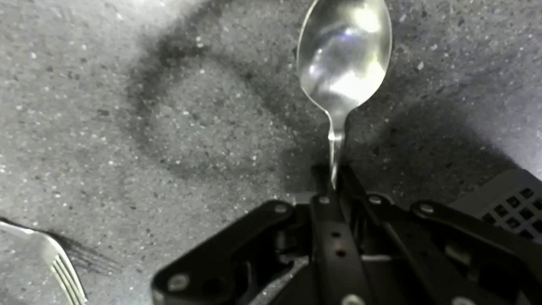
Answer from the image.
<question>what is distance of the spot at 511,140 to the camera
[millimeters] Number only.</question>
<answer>160</answer>
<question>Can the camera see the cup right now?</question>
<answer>no</answer>
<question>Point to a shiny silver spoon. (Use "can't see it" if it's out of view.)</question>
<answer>345,51</answer>
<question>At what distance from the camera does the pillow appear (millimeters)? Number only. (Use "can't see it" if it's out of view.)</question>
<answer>can't see it</answer>
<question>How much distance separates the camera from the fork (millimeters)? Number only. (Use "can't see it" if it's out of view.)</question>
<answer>196</answer>
